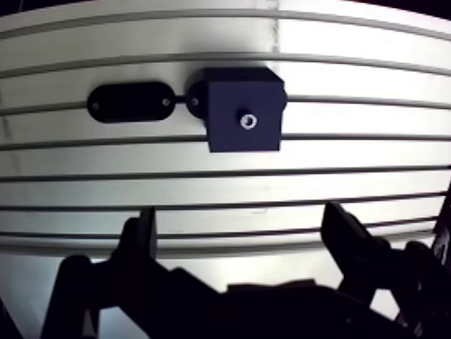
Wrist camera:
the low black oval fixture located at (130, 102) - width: 0.046 m
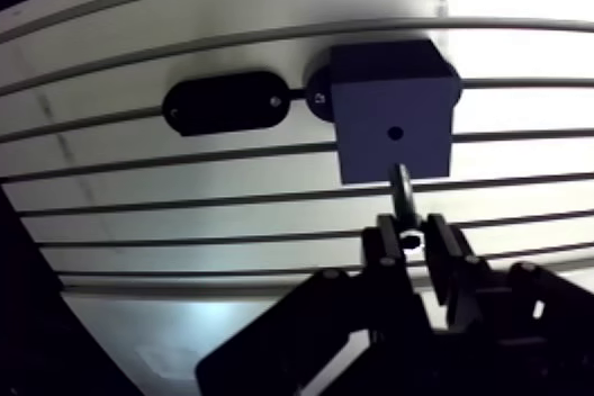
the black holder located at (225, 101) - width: 0.044 m
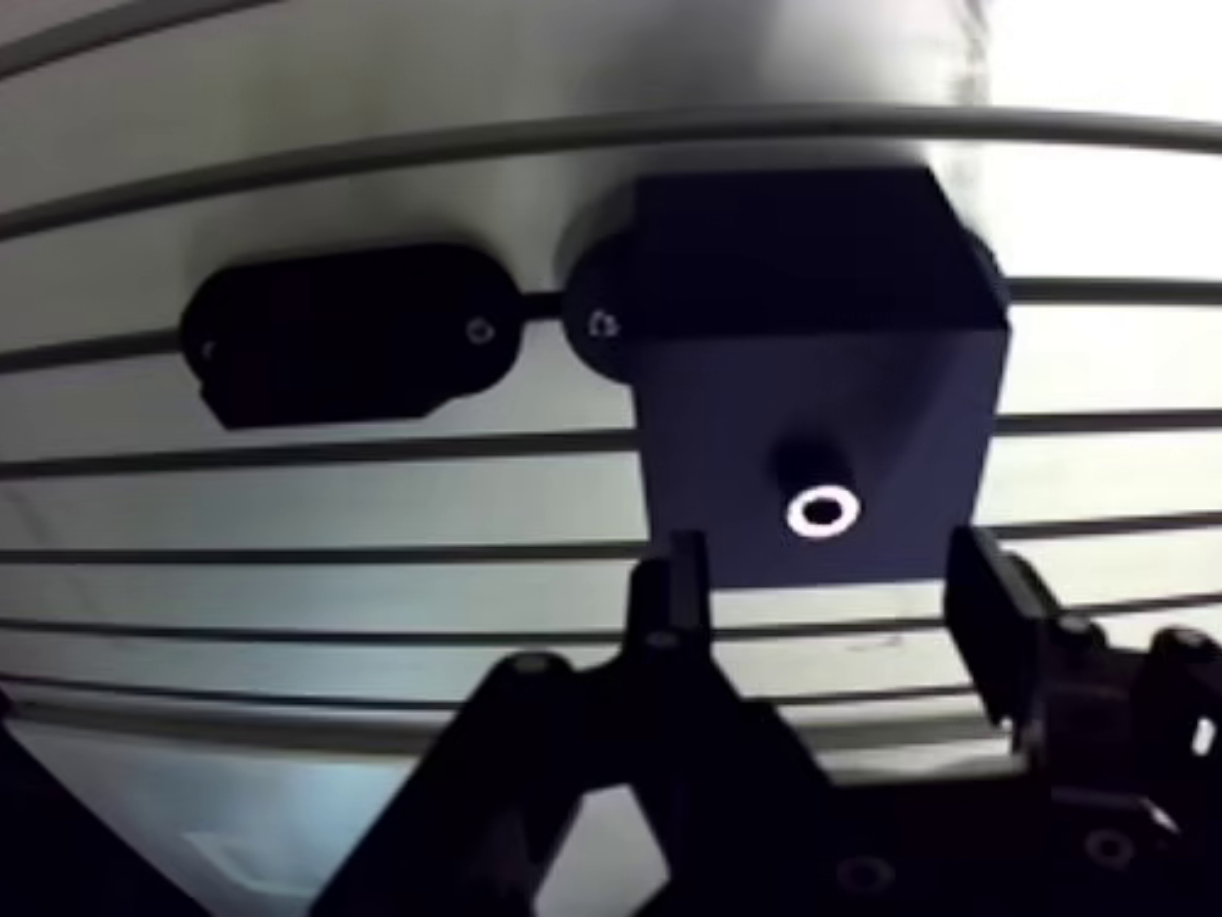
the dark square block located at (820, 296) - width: 0.075 m
